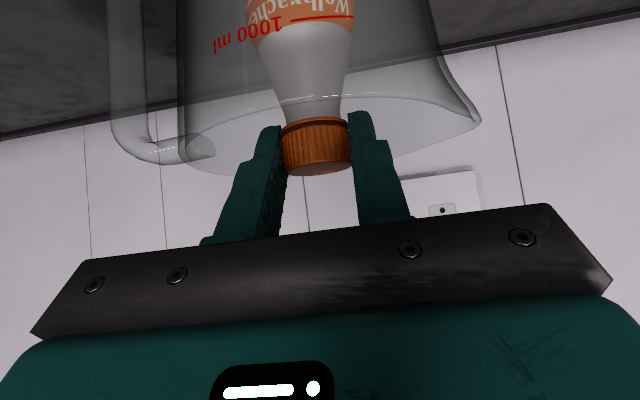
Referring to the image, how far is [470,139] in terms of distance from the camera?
333 mm

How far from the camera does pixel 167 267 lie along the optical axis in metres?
0.069

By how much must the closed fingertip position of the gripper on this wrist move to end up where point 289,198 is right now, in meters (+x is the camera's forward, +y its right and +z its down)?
(0.208, -0.035, 0.030)

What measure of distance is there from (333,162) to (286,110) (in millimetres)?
34

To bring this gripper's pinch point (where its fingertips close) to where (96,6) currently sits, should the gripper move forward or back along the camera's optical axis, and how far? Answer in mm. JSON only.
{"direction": "forward", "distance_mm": 72}

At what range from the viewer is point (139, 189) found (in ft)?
1.270

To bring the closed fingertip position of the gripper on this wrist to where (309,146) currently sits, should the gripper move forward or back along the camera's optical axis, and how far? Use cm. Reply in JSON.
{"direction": "back", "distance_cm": 2.4}

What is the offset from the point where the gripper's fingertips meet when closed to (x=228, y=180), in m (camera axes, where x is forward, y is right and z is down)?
(0.221, -0.111, 0.007)

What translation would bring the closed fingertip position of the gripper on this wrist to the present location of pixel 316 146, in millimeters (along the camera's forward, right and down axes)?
(-25, 0, 9)

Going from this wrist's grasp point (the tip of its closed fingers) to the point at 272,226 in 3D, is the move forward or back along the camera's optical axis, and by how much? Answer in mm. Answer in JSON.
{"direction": "back", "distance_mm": 39}

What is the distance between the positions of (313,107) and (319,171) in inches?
1.17

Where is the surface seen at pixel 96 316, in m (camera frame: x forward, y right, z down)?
(0.062, -0.046, 0.024)

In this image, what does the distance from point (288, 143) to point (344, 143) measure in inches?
0.96

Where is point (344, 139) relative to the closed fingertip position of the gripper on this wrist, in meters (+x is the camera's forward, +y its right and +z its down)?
(-0.018, 0.012, 0.005)

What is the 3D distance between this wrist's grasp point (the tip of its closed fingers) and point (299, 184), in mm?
209

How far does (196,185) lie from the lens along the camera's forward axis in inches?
14.80

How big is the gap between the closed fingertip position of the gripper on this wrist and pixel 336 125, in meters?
0.022

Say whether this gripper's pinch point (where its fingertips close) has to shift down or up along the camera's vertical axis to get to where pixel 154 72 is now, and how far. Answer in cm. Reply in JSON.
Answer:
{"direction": "up", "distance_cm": 10.2}

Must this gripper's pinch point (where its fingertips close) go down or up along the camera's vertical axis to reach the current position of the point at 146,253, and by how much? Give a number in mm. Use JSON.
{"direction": "down", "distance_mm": 45}

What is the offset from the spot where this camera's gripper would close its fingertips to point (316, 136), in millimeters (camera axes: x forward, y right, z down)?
(-24, 0, 5)
